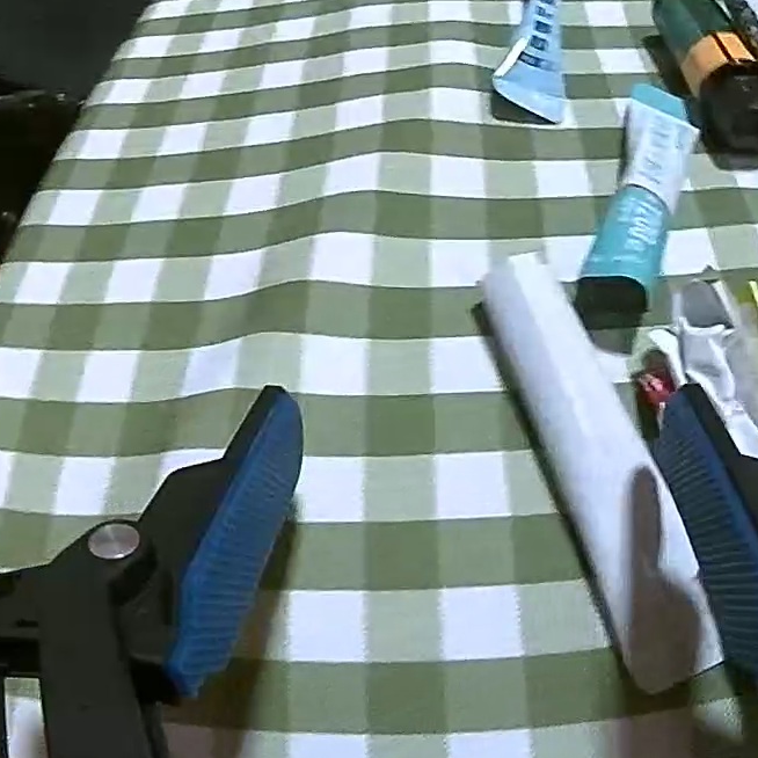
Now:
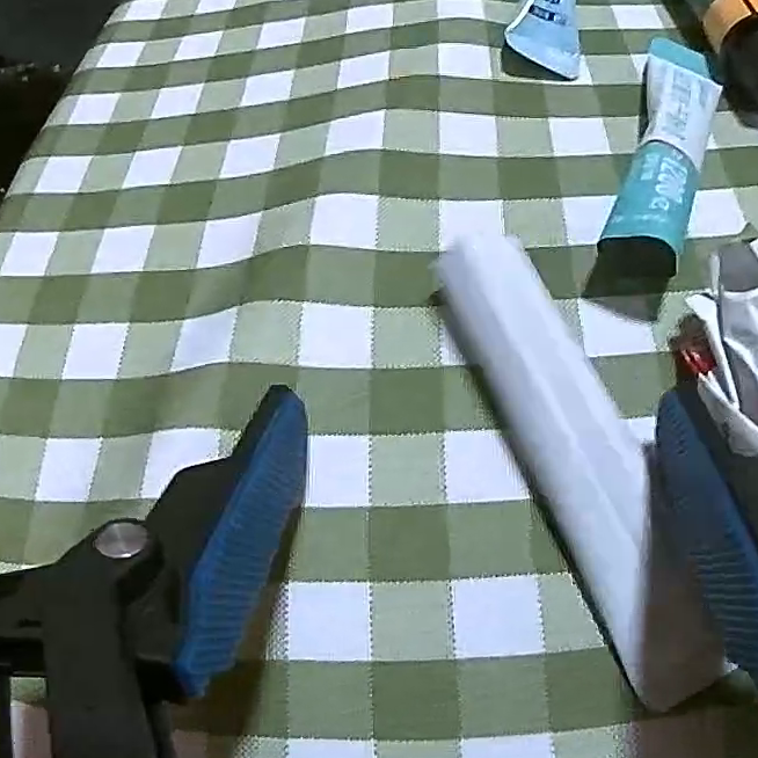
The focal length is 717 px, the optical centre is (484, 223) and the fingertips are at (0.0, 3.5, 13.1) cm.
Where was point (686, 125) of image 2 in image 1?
[662, 169]
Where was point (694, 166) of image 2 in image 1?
[669, 208]
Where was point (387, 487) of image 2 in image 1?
[381, 504]
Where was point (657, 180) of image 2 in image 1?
[632, 222]
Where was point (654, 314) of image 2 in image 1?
[628, 347]
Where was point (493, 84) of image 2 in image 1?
[482, 127]
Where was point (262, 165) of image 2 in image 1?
[264, 203]
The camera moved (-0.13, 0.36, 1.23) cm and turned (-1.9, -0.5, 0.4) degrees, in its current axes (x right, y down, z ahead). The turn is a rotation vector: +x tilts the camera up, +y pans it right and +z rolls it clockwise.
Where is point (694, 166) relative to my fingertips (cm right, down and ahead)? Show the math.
Match in image 1: (669, 208)
Lens distortion: too large to triangulate
Estimated depth ≈ 15.7 cm
Right of the camera ≈ 4.8 cm
Down from the camera ≈ -1.3 cm
From the fingertips = (right, down, depth) − fingertips = (4.8, -1.3, 15.7) − (0.0, 3.5, 13.1) = (4.8, -4.8, 2.6) cm
Would the fingertips close on that exact spot? no
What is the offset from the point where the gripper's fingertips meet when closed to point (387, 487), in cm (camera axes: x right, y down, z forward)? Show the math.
Match in image 1: (381, 504)
Lens distortion: too large to triangulate
Estimated depth ≈ 12.2 cm
Right of the camera ≈ -1.8 cm
Down from the camera ≈ 4.8 cm
From the fingertips = (right, down, depth) − fingertips = (-1.8, 4.8, 12.2) − (0.0, 3.5, 13.1) = (-1.8, 1.3, -0.9) cm
Would the fingertips close on that exact spot? maybe
